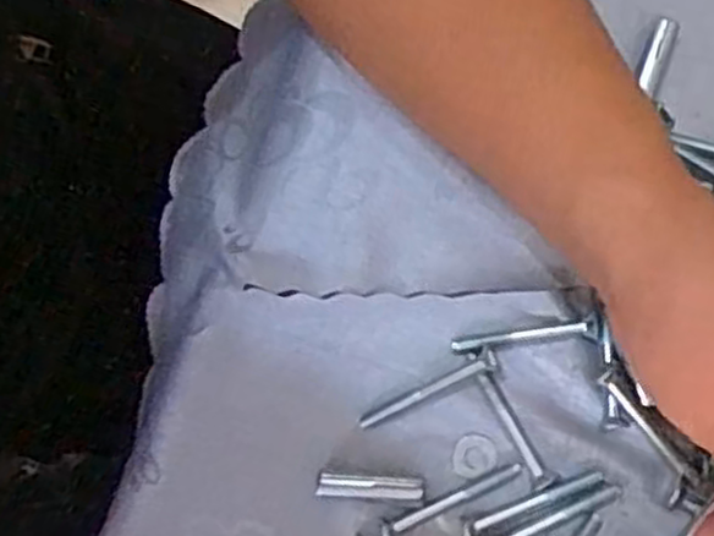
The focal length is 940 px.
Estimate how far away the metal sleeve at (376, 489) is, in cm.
34.6
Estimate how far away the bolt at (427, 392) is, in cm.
35.0
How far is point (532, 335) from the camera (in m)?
0.349
